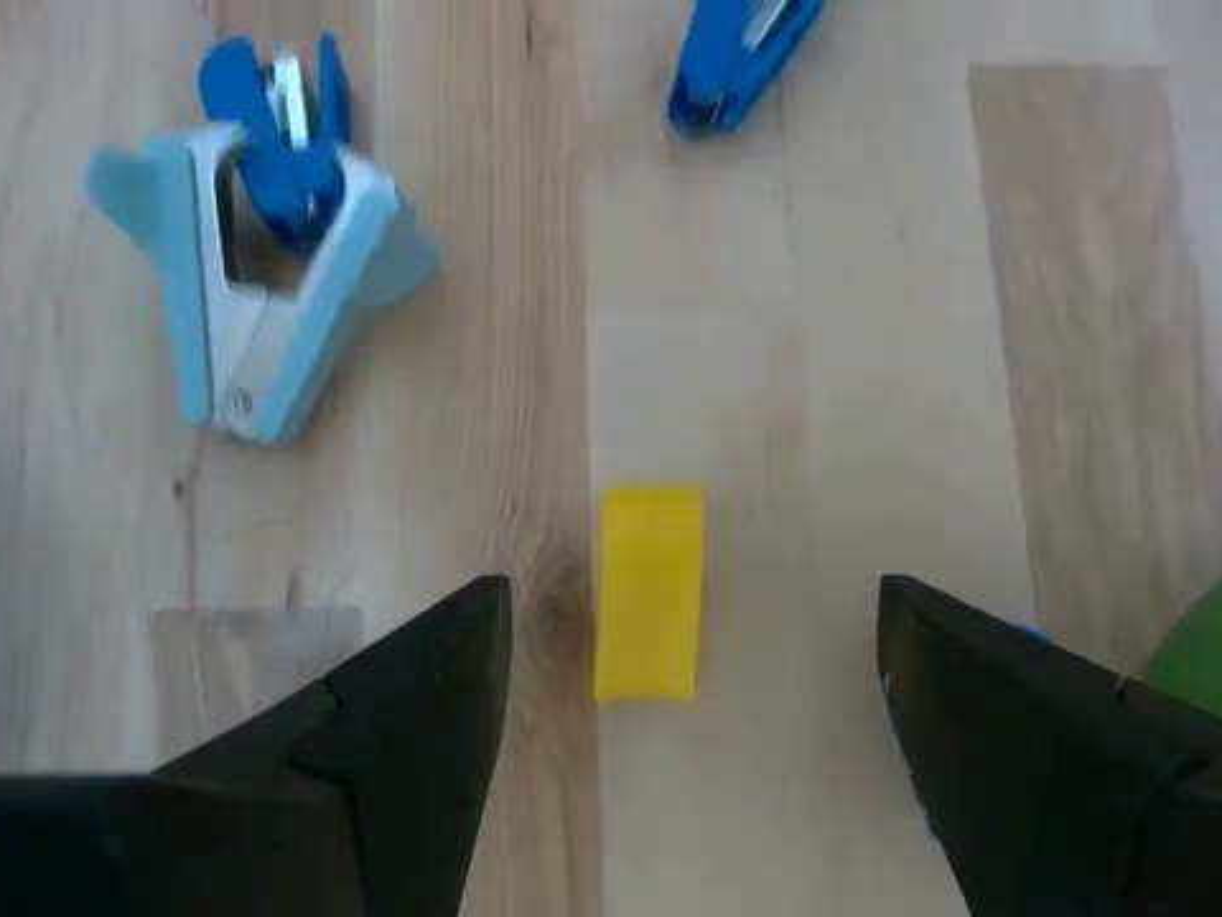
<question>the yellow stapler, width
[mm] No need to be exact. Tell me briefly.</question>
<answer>About 18 millimetres, judging by the image.</answer>
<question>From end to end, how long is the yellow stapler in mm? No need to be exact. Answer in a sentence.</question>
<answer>It's 37 millimetres long.</answer>
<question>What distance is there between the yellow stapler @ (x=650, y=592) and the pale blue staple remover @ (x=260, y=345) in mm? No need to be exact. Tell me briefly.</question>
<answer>roughly 82 millimetres</answer>
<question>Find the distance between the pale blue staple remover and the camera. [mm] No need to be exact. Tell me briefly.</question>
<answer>Roughly 148 millimetres from the viewpoint.</answer>
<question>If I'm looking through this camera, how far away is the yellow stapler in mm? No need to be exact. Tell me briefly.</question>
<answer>Depth: 139 millimetres.</answer>
